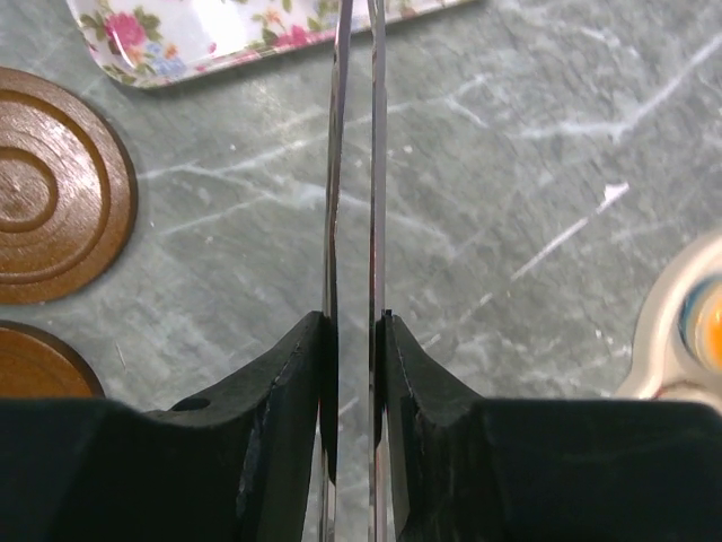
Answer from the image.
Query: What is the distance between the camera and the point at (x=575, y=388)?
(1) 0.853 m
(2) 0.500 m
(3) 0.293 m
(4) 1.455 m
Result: (3) 0.293 m
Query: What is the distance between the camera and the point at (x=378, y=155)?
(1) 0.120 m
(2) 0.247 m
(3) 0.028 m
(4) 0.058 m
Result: (2) 0.247 m
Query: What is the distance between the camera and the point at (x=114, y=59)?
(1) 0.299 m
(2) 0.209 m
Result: (2) 0.209 m
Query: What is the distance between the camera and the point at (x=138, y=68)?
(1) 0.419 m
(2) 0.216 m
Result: (2) 0.216 m
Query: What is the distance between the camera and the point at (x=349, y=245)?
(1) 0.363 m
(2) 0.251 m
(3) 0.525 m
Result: (2) 0.251 m
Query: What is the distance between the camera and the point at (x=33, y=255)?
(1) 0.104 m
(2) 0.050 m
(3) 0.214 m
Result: (3) 0.214 m
